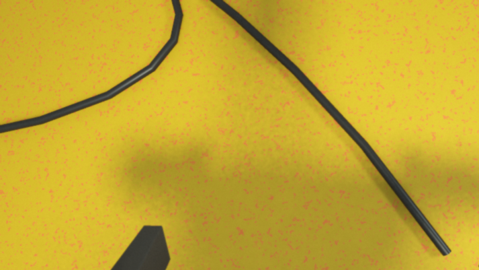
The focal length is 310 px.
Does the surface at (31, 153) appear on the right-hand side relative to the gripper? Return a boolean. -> False
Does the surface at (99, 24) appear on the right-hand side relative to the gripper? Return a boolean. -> False
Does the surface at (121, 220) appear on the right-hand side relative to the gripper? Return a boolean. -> False
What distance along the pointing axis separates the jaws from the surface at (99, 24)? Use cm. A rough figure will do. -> 14 centimeters
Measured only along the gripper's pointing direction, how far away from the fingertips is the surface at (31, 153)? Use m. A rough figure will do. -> 0.09 meters
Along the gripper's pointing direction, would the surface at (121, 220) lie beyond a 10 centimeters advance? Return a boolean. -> False
